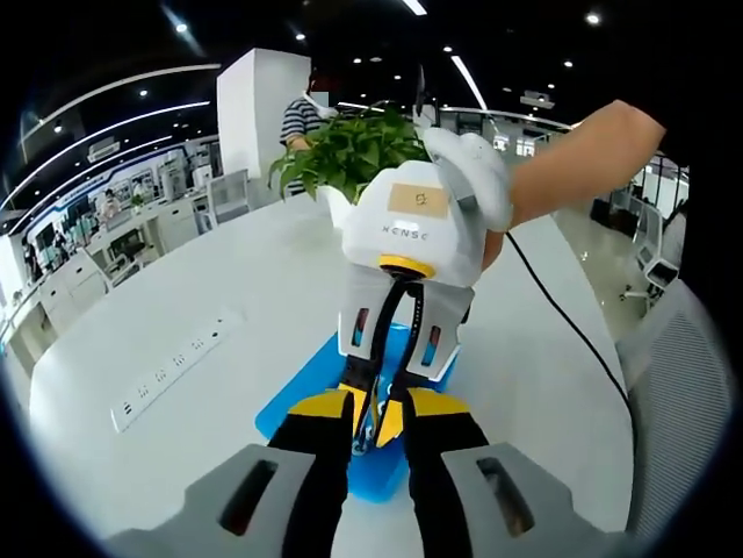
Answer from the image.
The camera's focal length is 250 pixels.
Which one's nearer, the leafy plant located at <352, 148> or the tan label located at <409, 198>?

The tan label.

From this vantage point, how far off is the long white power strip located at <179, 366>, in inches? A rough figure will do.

10 in.

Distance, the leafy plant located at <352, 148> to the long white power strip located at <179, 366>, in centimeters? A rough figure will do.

51 cm.

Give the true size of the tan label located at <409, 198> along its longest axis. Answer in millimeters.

25 mm.

